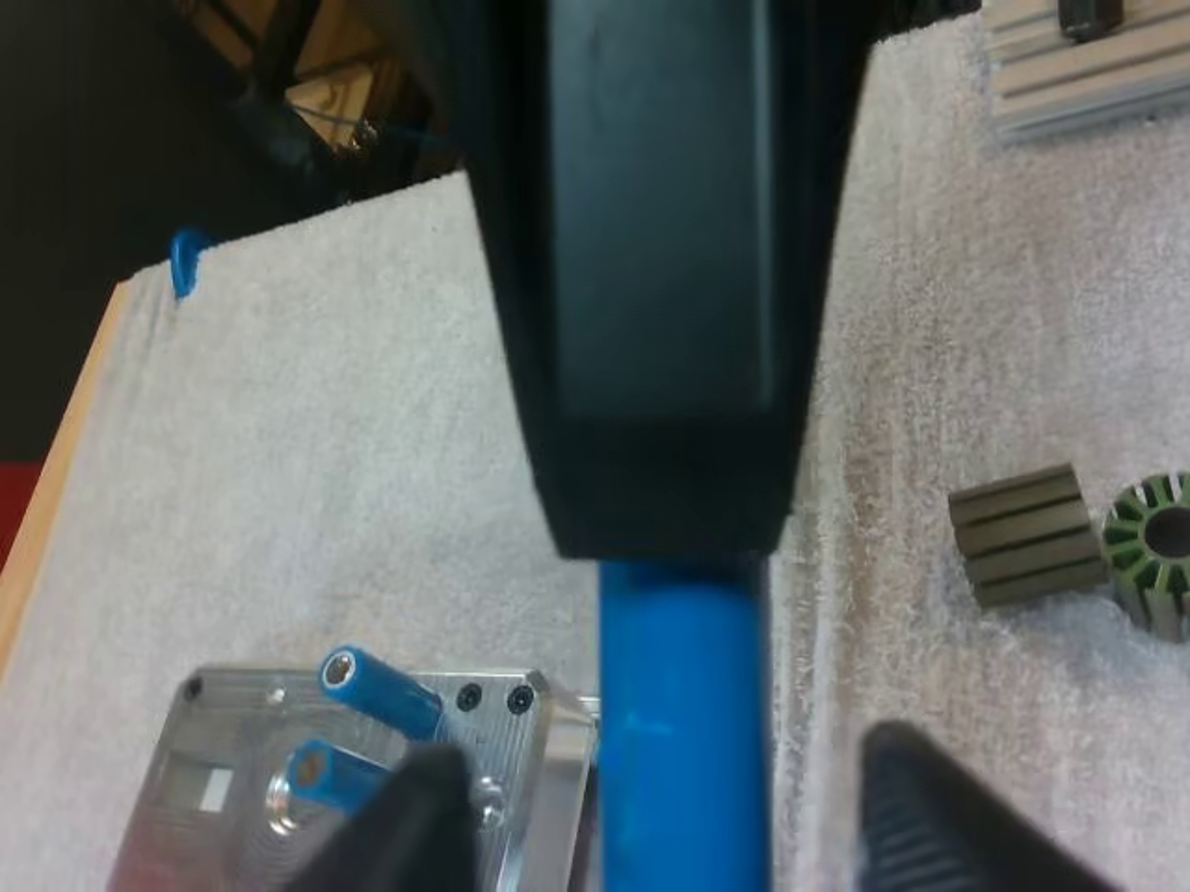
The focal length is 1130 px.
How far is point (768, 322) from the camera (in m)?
0.098
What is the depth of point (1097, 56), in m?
0.463
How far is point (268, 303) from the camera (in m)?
0.688
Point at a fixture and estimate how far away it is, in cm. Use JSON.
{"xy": [233, 727], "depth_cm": 45.2}
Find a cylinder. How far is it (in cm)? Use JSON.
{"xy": [685, 746], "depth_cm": 11.2}
